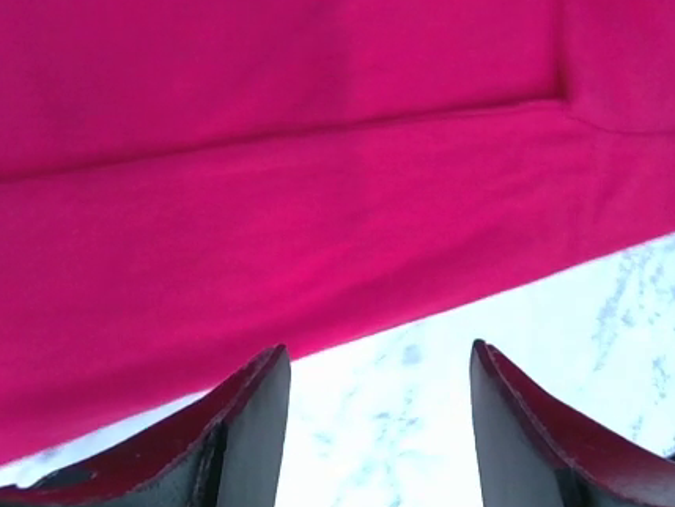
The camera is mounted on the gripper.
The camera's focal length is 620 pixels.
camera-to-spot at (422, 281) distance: 0.291 m
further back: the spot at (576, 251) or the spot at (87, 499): the spot at (576, 251)
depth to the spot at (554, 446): 0.083 m
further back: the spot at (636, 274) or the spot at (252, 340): the spot at (636, 274)
